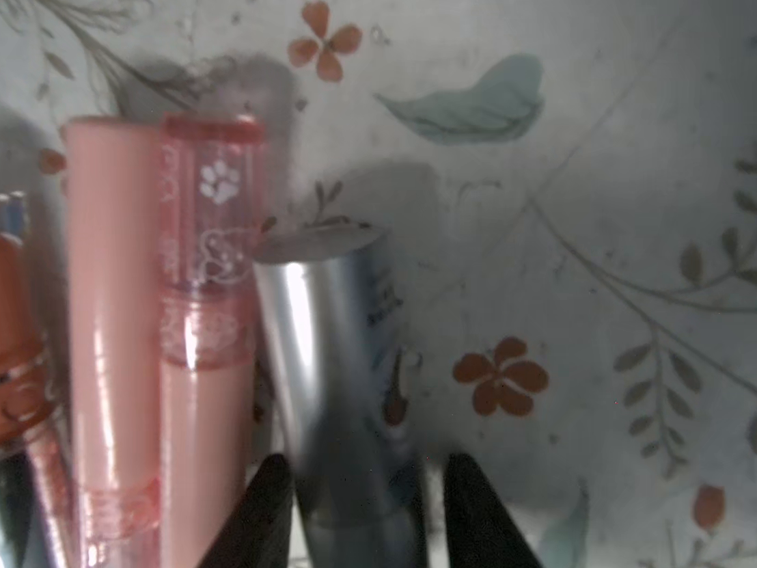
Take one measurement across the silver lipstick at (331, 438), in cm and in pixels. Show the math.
True span ≈ 2.1 cm
Edges: (285, 446), (403, 427)
Span in the image = √((403 − 285)² + (446 − 427)²) = 120 px
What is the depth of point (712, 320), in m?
0.084
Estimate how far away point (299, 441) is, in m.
0.078
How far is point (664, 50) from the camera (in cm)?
7.6
